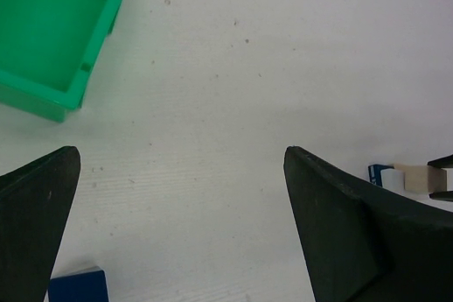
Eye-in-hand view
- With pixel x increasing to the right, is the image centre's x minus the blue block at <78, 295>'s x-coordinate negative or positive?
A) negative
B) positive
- B
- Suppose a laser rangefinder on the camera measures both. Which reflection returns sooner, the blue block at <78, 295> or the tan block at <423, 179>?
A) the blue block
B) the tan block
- A
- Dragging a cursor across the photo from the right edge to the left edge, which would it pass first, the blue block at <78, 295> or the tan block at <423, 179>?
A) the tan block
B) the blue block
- A
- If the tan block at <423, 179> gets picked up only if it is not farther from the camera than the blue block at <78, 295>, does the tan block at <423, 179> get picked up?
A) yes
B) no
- B
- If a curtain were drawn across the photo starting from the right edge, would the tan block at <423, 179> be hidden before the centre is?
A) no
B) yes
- B
